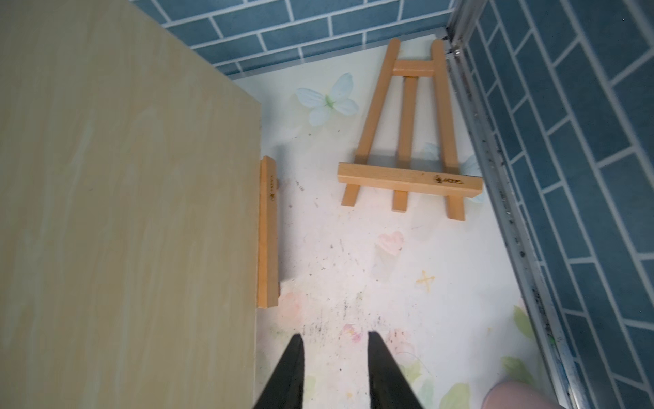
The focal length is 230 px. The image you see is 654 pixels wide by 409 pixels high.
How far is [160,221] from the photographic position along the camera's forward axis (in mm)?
203

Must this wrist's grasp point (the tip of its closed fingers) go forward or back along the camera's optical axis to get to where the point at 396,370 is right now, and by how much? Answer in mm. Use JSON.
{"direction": "back", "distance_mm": 22}

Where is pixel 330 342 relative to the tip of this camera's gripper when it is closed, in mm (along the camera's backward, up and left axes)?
(-226, -118, -1)

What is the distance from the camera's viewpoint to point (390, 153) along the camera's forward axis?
0.379 metres

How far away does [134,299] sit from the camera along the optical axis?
18.3cm

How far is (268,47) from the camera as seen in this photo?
0.430 meters

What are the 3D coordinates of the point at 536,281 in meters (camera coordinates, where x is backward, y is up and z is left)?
(-0.353, -0.098, -0.319)

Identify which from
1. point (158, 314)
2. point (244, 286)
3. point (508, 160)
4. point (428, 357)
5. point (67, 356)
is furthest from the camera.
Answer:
point (508, 160)

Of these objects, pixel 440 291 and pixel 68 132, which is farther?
pixel 440 291

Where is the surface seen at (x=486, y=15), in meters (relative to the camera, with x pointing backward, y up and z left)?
(-0.388, 0.311, -0.265)

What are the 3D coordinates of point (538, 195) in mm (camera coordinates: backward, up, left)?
(-342, 24, -311)

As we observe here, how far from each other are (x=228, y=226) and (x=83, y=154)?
131 mm

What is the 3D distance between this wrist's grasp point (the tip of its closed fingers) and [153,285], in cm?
18.1

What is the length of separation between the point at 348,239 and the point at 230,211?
0.171m

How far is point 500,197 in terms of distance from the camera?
1.273ft

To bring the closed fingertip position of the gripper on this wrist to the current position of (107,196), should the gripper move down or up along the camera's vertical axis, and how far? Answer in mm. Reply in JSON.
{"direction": "up", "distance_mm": 62}

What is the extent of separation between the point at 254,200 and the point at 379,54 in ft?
1.133

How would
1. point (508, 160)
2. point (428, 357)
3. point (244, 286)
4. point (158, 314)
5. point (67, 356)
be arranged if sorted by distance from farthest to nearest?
point (508, 160) > point (428, 357) > point (244, 286) > point (158, 314) > point (67, 356)

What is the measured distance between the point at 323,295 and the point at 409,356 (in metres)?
0.137

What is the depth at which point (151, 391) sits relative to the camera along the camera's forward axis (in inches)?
7.39

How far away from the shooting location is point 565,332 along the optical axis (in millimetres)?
331

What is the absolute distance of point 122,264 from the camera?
0.583 feet

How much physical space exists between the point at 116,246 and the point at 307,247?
223mm

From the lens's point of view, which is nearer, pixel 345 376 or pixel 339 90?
pixel 345 376

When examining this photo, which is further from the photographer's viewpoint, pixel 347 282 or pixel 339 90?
pixel 339 90

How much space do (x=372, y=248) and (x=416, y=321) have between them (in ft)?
0.355

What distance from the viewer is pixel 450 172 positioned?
1.118 ft
